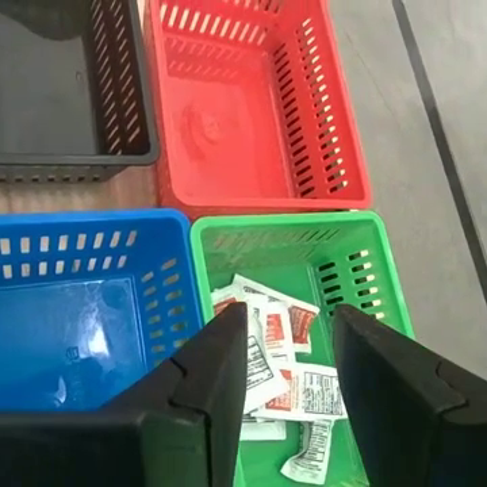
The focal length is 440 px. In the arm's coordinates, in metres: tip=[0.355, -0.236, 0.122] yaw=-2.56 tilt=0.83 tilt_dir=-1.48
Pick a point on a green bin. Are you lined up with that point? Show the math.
Green bin: pixel (282, 226)
Going straight down, the gripper lands at: (149, 363)
Gap right in the image: about 0.046 m
Gap up in the image: about 0.062 m
Image right, in the arm's axes = (cos(yaw), sin(yaw)) = (cos(-2.56), sin(-2.56)) = (-0.836, -0.549)
Image up, in the arm's axes = (-sin(yaw), cos(yaw)) = (0.549, -0.836)
Move = gap right * image right + gap up * image up = 0.046 * (-0.836, -0.549) + 0.062 * (0.549, -0.836) = (-0.004, -0.077) m
Target = tip + move = (0.355, -0.236) + (-0.004, -0.077) = (0.351, -0.313) m
Length of the move = sqrt((-0.004)^2 + (-0.077)^2) = 0.077 m
Lined up (within 0.02 m)? 0.077 >= 0.02, so no
